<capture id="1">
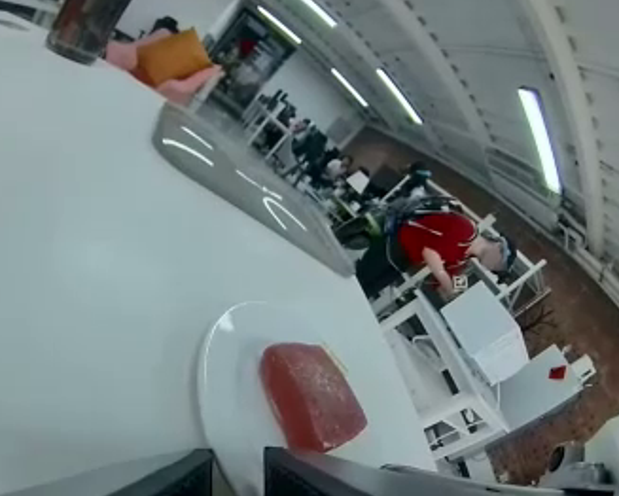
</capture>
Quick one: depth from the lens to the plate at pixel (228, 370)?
0.129 m
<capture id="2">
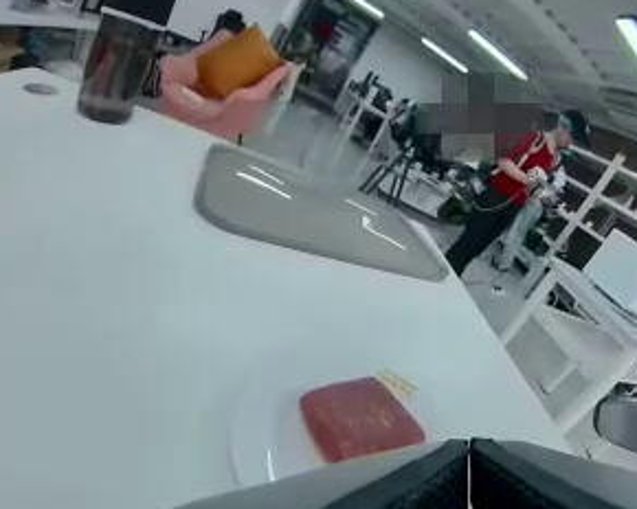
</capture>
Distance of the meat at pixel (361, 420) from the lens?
0.192 m
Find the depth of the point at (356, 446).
0.175 m
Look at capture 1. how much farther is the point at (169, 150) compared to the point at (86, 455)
0.214 m
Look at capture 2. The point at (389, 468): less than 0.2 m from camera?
yes
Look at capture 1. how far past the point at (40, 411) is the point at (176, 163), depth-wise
0.216 m
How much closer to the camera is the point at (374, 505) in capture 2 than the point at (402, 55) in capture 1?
4.206 m
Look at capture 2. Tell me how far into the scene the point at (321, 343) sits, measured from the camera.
0.280 m
